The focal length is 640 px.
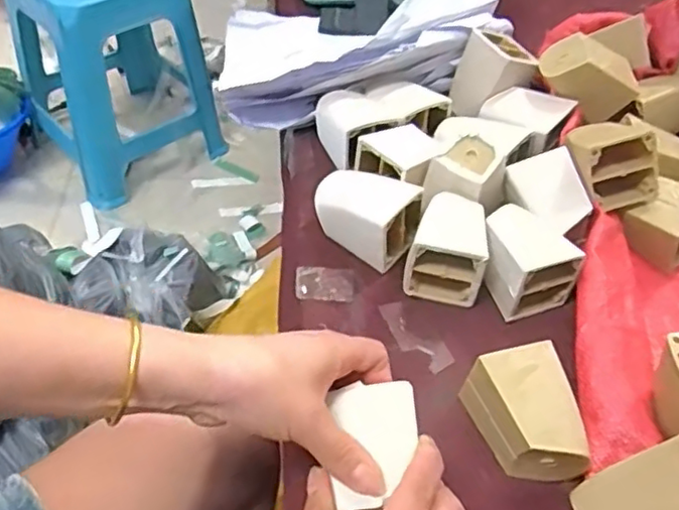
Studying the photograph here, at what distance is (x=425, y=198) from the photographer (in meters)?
0.537

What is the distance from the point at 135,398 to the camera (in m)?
0.325

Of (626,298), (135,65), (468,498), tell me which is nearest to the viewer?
(468,498)

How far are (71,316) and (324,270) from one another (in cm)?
24.1

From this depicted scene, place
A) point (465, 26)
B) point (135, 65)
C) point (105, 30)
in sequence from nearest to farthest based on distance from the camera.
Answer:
point (465, 26) → point (105, 30) → point (135, 65)

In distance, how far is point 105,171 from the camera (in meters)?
1.514

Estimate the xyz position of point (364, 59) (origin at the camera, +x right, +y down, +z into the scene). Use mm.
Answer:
(23, -181, 597)

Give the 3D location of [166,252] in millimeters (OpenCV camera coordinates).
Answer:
(-323, -5, 1203)

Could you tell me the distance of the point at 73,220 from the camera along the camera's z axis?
1.449 m

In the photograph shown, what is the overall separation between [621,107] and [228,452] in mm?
467

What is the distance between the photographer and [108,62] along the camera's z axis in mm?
1702

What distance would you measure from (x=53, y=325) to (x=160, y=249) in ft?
2.994

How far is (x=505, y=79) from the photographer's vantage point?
2.008 feet

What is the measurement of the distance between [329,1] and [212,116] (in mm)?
857

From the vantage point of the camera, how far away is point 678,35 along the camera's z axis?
2.033 feet

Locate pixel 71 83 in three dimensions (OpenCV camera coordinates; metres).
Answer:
(-0.575, -0.368, 1.376)

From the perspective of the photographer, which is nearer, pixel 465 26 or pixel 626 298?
pixel 626 298

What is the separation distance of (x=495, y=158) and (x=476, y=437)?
22.4cm

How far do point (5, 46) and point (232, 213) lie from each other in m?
1.157

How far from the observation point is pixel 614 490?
1.169 feet

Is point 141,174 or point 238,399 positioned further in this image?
point 141,174

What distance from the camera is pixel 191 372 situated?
1.057 feet

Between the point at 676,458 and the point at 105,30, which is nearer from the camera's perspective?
the point at 676,458
